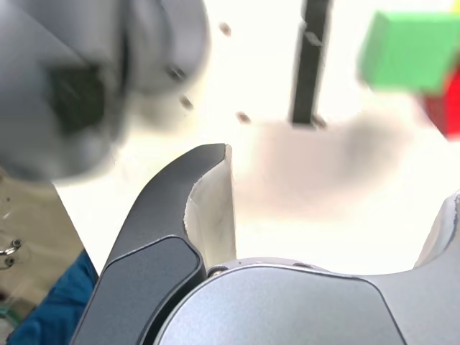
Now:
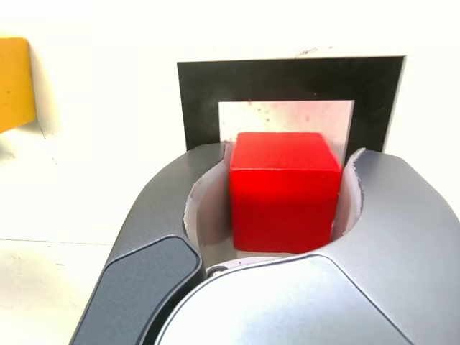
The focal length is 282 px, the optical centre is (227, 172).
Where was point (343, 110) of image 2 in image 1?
out of view
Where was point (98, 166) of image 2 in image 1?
out of view
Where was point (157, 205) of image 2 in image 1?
moved
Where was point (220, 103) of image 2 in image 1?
out of view
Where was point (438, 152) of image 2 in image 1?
out of view
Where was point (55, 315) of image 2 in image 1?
[345, 204]
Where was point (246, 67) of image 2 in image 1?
out of view
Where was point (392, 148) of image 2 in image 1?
out of view
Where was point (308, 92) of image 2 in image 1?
out of view
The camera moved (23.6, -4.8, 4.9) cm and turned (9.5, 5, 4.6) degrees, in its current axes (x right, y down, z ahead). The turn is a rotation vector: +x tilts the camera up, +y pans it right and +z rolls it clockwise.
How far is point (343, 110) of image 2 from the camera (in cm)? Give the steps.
Same point in image 1: out of view, so can't triangulate
Depth ≈ 12.9 cm
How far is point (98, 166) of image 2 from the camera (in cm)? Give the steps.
Same point in image 1: out of view, so can't triangulate
Depth ≈ 15.6 cm
